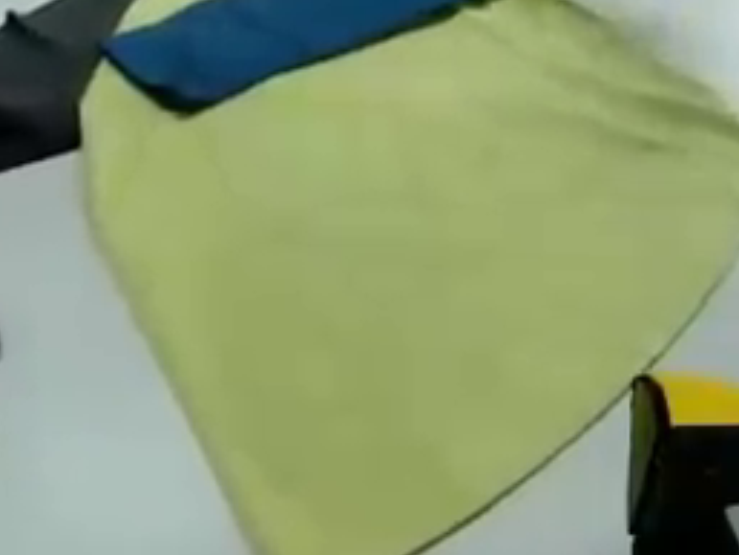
Determine whether the spot at <547, 15> or the spot at <616, 504> is closer to the camera.
the spot at <616, 504>

What's the depth of the spot at <352, 358> in this frame?
9.2 in

Not the pixel distance, the real one: how far is the spot at <352, 358> from the spot at <475, 366>?
1.9 in

between the spot at <496, 231> and the spot at <622, 404> which is further from camera
the spot at <496, 231>

Camera distance of the spot at <475, 366>?
9.3 in

Checking: how far is the spot at <332, 395> from my camera right now?
8.8 in

